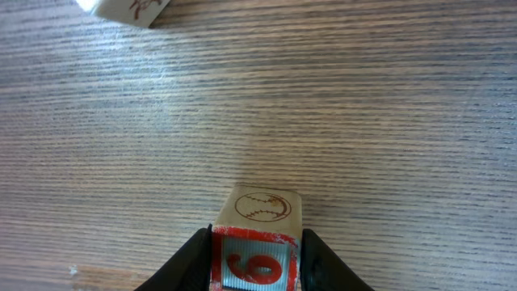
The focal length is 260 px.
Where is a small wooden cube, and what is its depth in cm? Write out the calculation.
Position in the image: (257, 229)
Opposite edges: (212, 237), (300, 239)
Size in the image = sqrt((300 - 212)**2 + (239 - 237)**2) = 88 px
Physical size ~ 2.8 cm
Distance from the camera = focal length * physical size / size in the image = 260 * 2.8 / 88 = 8.3 cm
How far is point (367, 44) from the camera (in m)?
0.092
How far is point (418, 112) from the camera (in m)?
0.096
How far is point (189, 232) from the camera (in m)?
0.125
